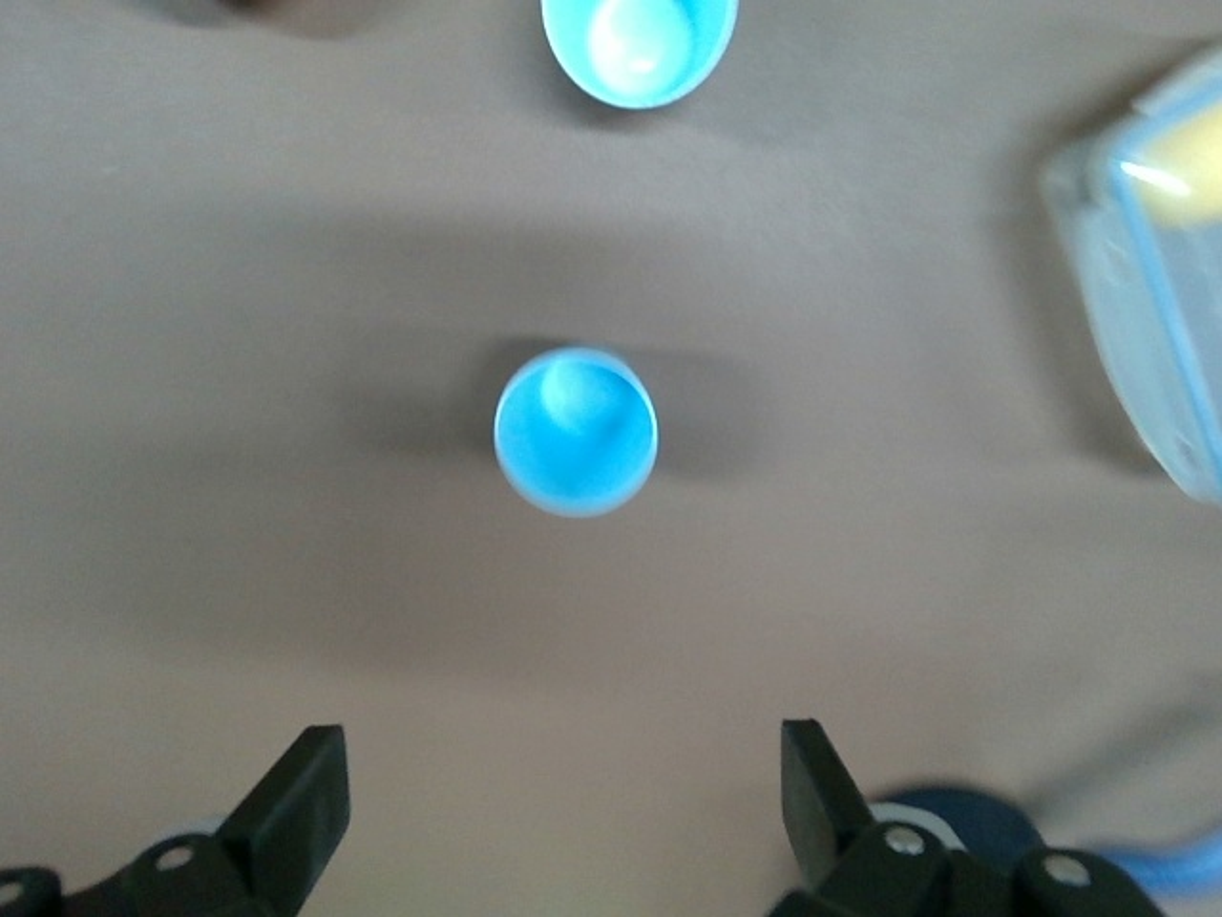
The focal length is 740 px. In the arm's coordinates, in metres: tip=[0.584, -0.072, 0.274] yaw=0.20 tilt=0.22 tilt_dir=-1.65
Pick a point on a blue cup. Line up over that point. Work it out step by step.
Blue cup: pixel (575, 428)
Spot straight below the gripper: (618, 422)
Offset right in the image ≈ -0.025 m
Offset up in the image ≈ -0.007 m
Image right, in the arm's axes = (cos(yaw), sin(yaw)) = (cos(0.20), sin(0.20)) = (0.980, 0.199)
Image up, in the arm's axes = (-sin(yaw), cos(yaw)) = (-0.199, 0.980)
Move = offset right × image right + offset up × image up = -0.025 × (0.980, 0.199) + (-0.007) × (-0.199, 0.980) = (-0.023, -0.012) m
New position = tip + move = (0.584, -0.072) + (-0.023, -0.012) = (0.561, -0.084) m
Distance to move = √((-0.023)² + (-0.012)²) = 0.026 m
Lined up before the move (within 0.02 m)? 0.026 ≥ 0.02, so no
